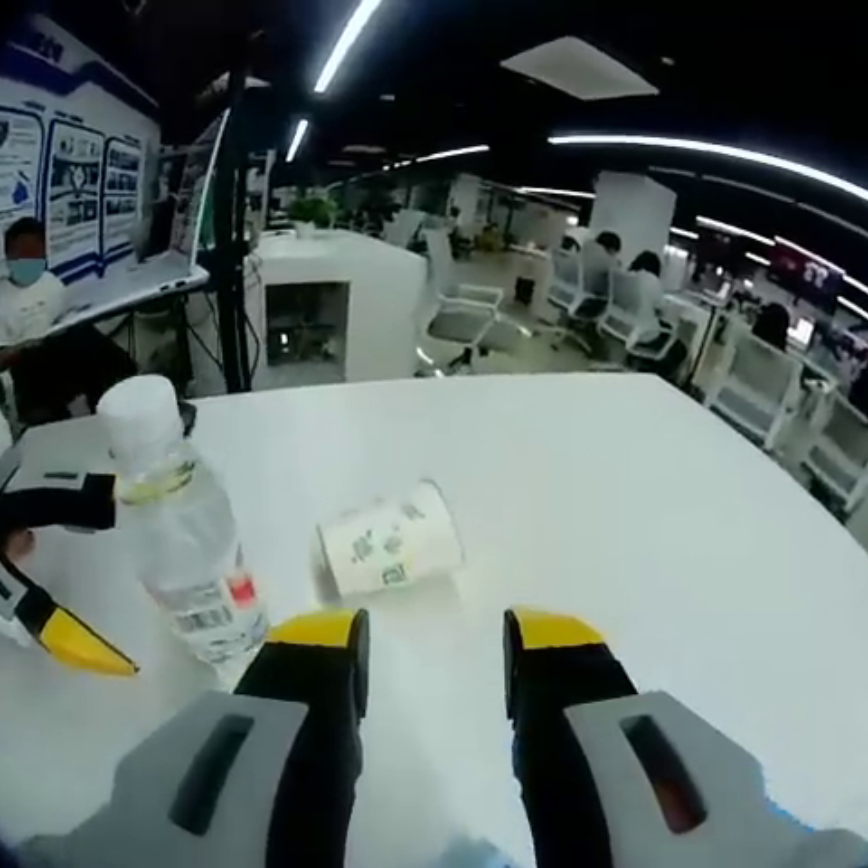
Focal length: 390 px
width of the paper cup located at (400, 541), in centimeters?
Roughly 5.8cm.

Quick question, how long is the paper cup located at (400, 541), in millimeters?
around 88mm

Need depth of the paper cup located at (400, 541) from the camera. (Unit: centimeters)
Depth: 23.9cm.

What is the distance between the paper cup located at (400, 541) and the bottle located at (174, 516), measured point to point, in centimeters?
They're about 14.6cm apart.

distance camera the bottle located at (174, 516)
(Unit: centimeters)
The camera is 12.1cm from the bottle located at (174, 516).

